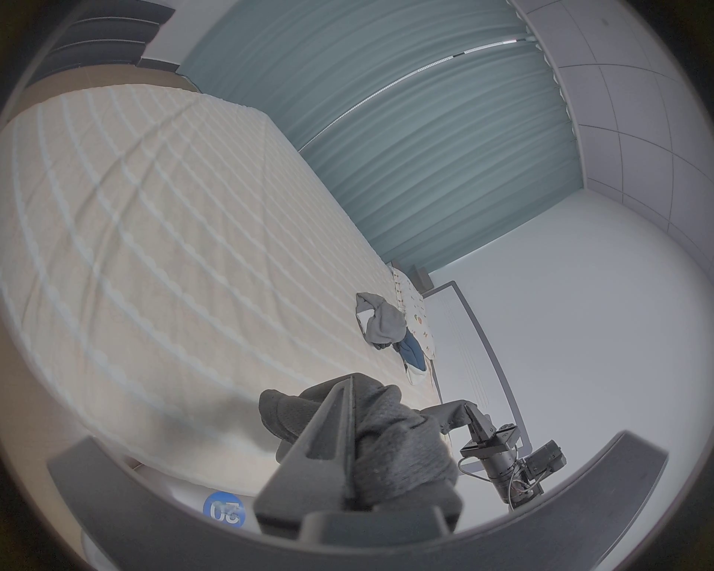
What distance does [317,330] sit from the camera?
1.590 feet

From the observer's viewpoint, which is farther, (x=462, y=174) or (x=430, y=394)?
(x=462, y=174)

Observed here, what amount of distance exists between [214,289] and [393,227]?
1628 mm

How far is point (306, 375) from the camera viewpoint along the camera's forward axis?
382 millimetres

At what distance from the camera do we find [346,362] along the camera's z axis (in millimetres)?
523

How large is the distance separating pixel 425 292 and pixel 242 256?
171.7cm

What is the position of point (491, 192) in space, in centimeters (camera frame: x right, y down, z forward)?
(125.0, -85.4, 144.5)

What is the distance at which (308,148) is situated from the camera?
51.32 inches

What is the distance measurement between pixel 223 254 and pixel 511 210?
227.3 cm

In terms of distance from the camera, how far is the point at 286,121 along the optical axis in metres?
1.166

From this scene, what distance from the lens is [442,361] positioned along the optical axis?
49.11 inches

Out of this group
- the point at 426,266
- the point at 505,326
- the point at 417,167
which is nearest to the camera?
the point at 505,326

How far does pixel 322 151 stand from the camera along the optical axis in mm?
1323

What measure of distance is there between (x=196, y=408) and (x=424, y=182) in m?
1.810

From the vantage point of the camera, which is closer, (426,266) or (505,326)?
(505,326)

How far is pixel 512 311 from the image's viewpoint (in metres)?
1.163

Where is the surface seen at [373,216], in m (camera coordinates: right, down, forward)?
(0.154, -0.610, 1.650)

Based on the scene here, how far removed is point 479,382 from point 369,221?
1509 millimetres

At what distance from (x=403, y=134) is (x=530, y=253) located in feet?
4.851

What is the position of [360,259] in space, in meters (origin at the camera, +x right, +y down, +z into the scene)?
(0.029, -0.145, 1.098)

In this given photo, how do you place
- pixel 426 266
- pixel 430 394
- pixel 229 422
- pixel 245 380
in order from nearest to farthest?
1. pixel 229 422
2. pixel 245 380
3. pixel 430 394
4. pixel 426 266

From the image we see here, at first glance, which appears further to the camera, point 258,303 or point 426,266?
point 426,266

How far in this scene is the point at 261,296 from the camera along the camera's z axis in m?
0.381
